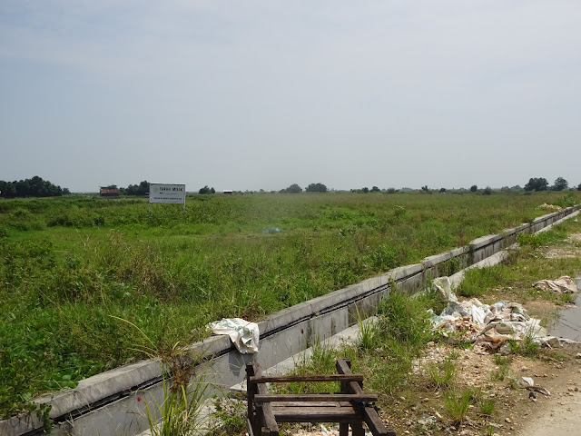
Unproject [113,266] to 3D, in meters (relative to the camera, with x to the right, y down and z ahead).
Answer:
(-2.24, 0.61, 6.48)

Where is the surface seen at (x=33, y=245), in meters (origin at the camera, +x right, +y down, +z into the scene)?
(-4.93, 0.53, 9.84)

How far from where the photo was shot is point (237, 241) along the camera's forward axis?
12.0 m

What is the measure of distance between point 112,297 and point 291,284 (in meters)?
2.21

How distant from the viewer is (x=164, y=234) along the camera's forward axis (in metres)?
14.6

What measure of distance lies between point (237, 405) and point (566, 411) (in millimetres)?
2883

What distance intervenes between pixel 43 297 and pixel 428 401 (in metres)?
4.11

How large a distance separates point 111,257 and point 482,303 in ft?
18.5

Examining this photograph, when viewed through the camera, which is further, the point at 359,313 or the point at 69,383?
the point at 359,313

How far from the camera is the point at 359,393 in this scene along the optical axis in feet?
9.93

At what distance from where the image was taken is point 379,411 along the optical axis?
4340 mm

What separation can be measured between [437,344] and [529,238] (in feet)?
31.3

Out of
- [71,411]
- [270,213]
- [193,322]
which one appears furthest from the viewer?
[270,213]

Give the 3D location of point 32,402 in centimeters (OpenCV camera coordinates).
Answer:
(-159, 113, 315)

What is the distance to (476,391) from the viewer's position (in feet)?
15.4

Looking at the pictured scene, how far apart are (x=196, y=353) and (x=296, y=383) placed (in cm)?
92

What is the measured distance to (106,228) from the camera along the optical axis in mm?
17250

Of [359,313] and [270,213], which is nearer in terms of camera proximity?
[359,313]

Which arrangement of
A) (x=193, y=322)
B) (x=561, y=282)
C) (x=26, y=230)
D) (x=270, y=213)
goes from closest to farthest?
(x=193, y=322) → (x=561, y=282) → (x=26, y=230) → (x=270, y=213)

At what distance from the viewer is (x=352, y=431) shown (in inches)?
119

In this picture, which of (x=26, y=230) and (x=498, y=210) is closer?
(x=26, y=230)

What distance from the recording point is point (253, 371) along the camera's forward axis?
3.29 metres

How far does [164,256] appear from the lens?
750cm
